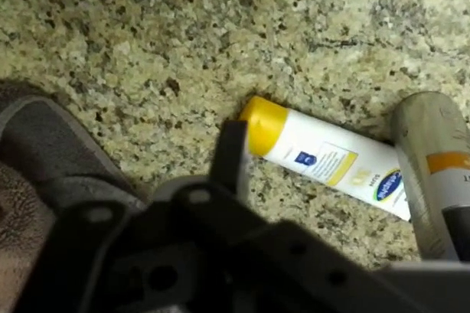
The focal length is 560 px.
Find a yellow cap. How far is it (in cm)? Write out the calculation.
Position in the image: (264, 114)
Endpoints: (240, 116), (279, 136)
Size in pixels = sqrt((279 - 240)^2 + (136 - 116)^2) = 44 px
Physical size ≈ 3.1 cm
Distance = focal length * physical size / size in pixels = 560 * 3.1 / 44 = 39.5 cm
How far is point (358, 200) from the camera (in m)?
0.457
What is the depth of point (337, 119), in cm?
42.3
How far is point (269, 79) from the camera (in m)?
0.411
